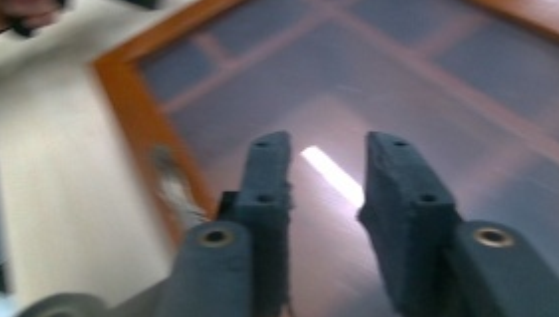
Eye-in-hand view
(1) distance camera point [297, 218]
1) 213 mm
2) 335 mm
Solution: 1
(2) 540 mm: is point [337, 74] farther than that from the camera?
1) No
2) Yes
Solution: 1
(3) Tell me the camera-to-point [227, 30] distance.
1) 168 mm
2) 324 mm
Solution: 2
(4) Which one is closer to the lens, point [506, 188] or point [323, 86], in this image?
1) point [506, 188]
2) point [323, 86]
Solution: 1
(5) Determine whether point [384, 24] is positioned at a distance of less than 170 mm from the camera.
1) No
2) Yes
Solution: 1
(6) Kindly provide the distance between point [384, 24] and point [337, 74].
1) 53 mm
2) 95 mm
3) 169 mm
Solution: 1
